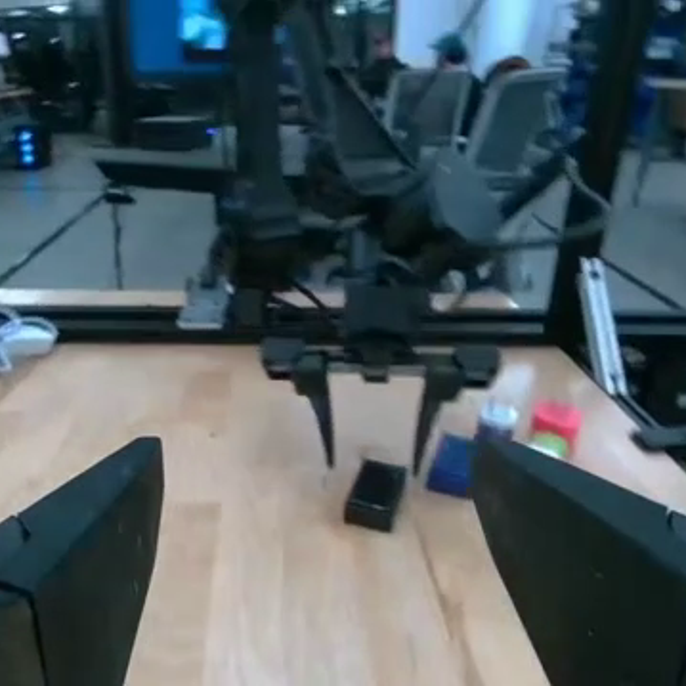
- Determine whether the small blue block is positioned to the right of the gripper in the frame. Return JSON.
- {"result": true}
